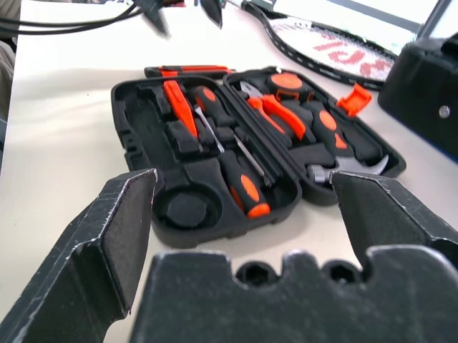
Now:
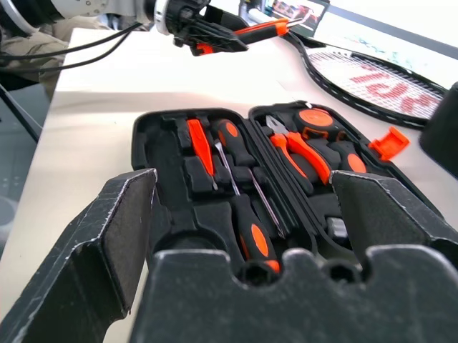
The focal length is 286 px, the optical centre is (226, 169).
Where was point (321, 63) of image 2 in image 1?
[284, 34]
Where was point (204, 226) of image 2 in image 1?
[196, 180]
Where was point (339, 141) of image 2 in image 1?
[310, 101]
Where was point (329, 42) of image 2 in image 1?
[290, 13]
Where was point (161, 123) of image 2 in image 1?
[138, 93]
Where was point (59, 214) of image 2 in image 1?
[47, 183]
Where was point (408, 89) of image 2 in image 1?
[365, 55]
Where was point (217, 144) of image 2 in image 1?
[197, 109]
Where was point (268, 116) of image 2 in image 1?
[241, 82]
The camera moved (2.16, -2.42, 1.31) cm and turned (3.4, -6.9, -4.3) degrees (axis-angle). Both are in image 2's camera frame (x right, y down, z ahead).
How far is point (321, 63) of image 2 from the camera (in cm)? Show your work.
In image 1: (284, 34)
Lens distortion: small
With the camera's turn undone = (284, 34) rotated by (-3.4, 6.9, 4.3) degrees = (328, 56)
Parallax in x = 328 - 321 = 7 px, too small to triangulate
Estimated depth ≈ 64.9 cm
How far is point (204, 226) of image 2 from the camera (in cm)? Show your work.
In image 1: (196, 180)
Lens distortion: small
With the camera's turn undone = (196, 180) rotated by (-3.4, 6.9, 4.3) degrees = (229, 196)
Parallax in y = 196 - 226 = -30 px
Pixels from centre = 196 - 169 = 27 px
Depth = (focal length * move down - pixels from centre * move ahead) / parallax = (286 * (-2.42) - 27 * 1.31) / (-30) = (-692.12 - 35.37) / (-30) = -727.49 / (-30) = 24.2 cm
